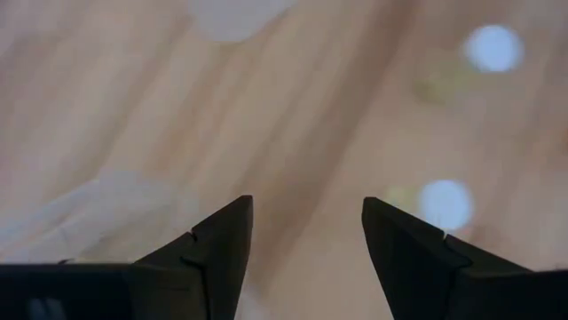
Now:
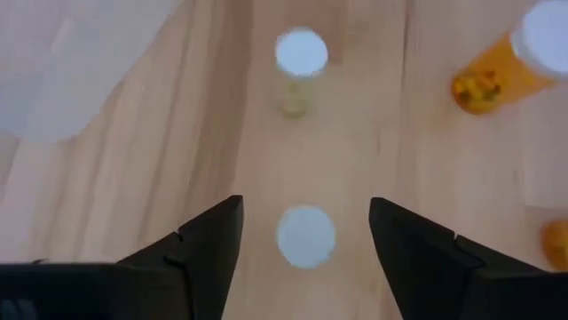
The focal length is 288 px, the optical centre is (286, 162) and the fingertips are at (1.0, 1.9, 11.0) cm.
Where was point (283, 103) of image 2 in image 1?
[430, 85]
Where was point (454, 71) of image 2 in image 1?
out of view
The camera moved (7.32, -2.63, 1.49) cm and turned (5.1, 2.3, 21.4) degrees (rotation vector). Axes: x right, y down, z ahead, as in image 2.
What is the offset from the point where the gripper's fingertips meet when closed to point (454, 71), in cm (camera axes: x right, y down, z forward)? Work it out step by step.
Same point in image 1: out of view, so can't triangulate
Depth: about 20.9 cm
Right of the camera: about 12.4 cm
Down from the camera: about -6.7 cm
Offset = (right, down, depth) - fingertips = (12.4, -6.7, 20.9) - (1.0, 1.9, 11.0) = (11.4, -8.6, 9.9) cm
Is that point where the fingertips would close? no
